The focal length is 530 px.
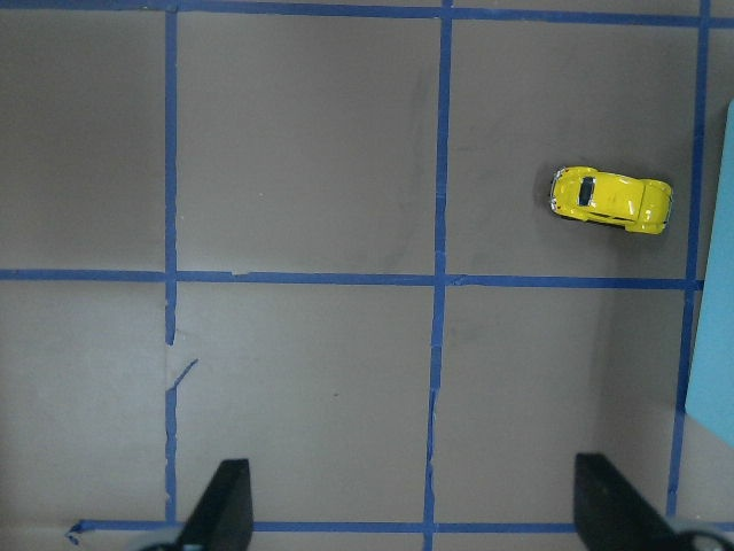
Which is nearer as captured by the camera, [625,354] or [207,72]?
[207,72]

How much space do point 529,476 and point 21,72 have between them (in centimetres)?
59.5

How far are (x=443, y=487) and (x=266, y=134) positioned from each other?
36.8 centimetres

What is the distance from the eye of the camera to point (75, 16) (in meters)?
0.465

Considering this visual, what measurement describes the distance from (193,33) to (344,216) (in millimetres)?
208

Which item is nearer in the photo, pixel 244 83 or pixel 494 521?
pixel 244 83

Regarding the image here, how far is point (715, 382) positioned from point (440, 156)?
1.023ft

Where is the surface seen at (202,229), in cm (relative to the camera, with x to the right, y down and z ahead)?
(-15.1, -4.2, 48.4)

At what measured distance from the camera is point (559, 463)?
0.513m

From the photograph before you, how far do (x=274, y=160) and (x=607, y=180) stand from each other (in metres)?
0.291

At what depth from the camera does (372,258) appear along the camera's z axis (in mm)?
491

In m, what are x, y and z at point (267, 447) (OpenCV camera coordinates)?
(-0.096, 0.162, 0.503)

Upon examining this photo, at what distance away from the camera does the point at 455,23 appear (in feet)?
1.561

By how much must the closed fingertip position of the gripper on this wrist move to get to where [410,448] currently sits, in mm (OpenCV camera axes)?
(27, 106, 347)

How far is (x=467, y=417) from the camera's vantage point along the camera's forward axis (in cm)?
50.6

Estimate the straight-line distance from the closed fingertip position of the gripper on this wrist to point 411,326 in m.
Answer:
0.338

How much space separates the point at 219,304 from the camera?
490 mm

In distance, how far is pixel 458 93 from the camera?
48.1 centimetres

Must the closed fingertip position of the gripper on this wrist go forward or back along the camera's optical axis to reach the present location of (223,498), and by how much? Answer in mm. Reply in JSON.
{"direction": "back", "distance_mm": 37}

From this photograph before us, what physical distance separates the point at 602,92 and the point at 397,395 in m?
0.337

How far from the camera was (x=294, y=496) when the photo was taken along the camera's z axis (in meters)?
0.508

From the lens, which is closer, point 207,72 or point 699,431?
point 207,72

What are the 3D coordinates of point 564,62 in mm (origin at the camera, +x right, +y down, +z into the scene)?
(177, -193, 482)

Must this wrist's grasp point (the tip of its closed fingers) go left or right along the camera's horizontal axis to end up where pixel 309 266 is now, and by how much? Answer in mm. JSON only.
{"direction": "left", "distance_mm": 67}

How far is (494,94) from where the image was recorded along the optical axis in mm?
482
